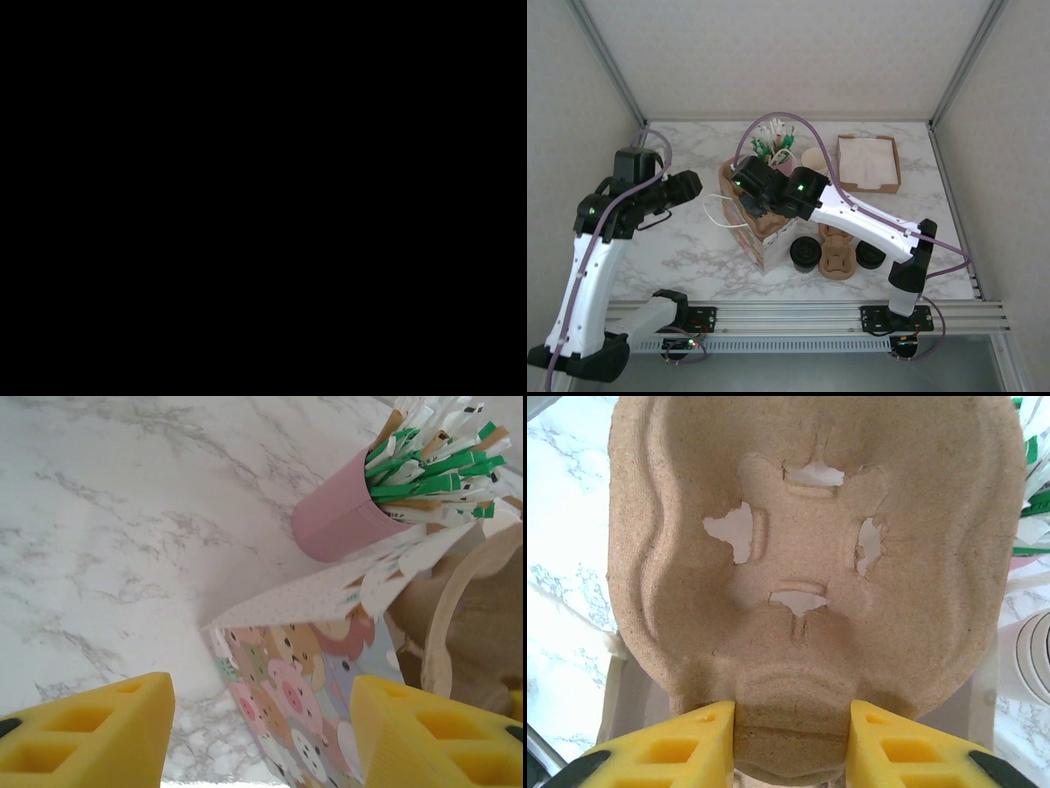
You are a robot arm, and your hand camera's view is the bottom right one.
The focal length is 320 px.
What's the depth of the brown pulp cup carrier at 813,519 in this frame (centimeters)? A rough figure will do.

~11 centimeters

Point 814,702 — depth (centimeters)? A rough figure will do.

~9 centimeters

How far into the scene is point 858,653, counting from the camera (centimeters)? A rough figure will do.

~10 centimeters

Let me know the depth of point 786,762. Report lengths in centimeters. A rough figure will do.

~9 centimeters

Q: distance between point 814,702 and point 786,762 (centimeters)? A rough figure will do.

~2 centimeters

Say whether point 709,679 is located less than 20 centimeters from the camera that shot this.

yes

